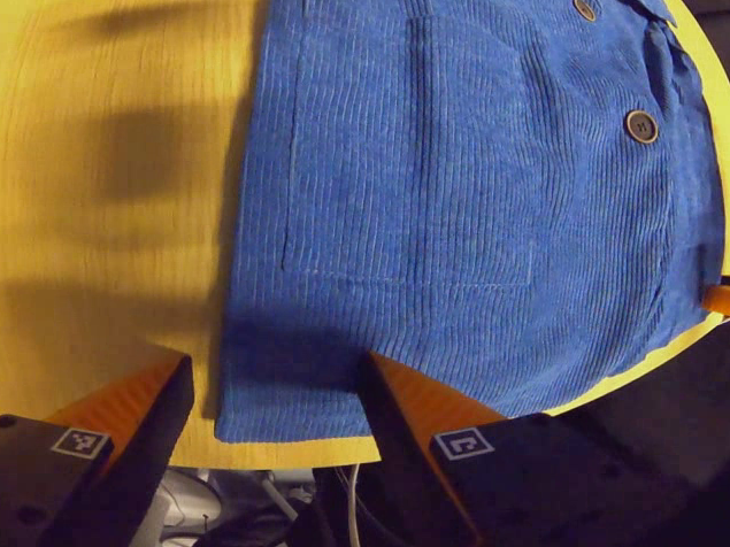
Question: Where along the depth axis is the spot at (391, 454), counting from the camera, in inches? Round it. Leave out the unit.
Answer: 4

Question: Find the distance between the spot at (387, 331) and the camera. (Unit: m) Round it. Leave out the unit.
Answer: 0.15

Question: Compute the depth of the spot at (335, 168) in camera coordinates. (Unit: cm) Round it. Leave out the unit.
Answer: 14

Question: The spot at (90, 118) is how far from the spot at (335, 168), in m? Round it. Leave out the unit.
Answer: 0.11

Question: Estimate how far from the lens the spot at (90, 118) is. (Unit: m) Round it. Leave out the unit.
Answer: 0.11

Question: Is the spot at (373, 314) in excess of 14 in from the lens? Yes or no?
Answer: no

